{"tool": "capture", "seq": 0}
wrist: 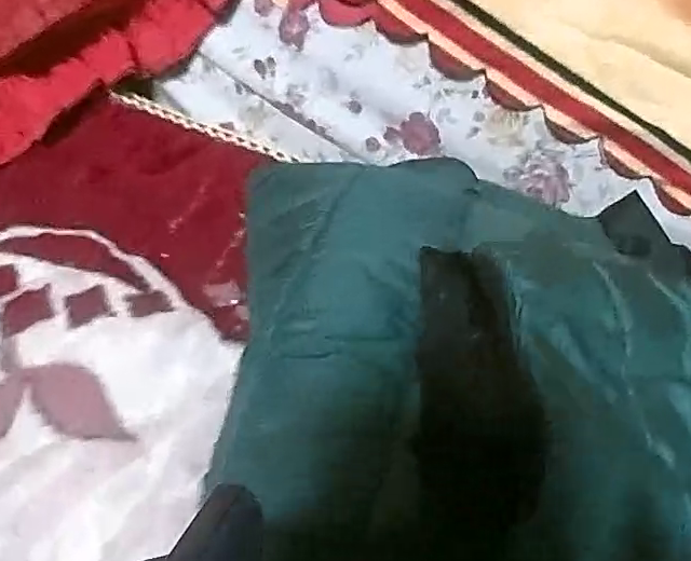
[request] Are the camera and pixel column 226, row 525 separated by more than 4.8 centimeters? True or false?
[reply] True.
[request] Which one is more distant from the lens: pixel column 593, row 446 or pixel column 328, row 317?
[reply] Pixel column 328, row 317.
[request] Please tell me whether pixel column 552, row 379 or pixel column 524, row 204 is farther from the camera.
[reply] Pixel column 524, row 204.
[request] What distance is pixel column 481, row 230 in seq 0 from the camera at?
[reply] 26.5 centimeters.
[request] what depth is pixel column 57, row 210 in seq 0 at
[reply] 33.2 centimeters.
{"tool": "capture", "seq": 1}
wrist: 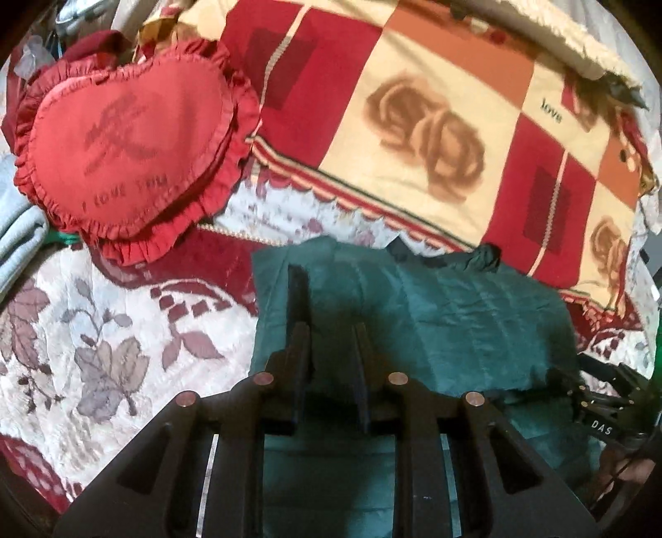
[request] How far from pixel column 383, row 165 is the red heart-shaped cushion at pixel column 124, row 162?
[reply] 35.8 centimeters.
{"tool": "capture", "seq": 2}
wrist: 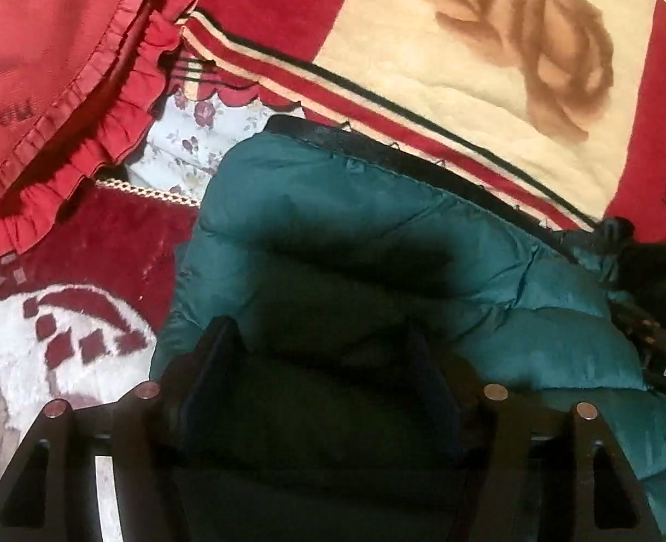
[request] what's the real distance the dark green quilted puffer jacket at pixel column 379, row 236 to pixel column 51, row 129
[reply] 24.5 centimeters.
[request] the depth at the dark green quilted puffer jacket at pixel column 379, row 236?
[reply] 13.2 centimeters.
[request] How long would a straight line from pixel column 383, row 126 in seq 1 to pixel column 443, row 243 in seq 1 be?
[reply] 19.5 centimeters.
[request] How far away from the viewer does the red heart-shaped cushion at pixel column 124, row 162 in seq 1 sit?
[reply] 23.3 centimeters.
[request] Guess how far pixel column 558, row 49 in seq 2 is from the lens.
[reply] 17.6 centimeters.
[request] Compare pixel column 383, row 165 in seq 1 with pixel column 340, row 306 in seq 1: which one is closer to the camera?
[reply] Pixel column 340, row 306 in seq 1.
